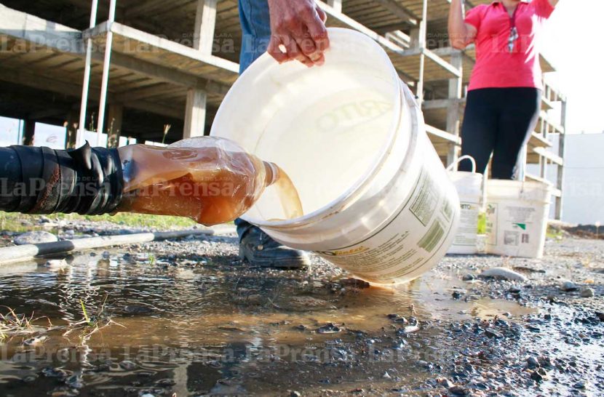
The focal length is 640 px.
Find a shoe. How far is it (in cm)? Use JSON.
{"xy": [270, 251], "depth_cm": 118.6}
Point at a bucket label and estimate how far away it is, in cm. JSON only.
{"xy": [402, 237], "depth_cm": 87.7}
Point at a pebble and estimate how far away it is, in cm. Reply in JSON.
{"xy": [503, 274], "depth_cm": 121.0}
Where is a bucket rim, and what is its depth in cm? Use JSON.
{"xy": [378, 158], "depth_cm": 79.9}
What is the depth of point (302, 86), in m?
1.108
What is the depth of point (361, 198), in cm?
81.4
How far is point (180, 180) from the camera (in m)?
0.763
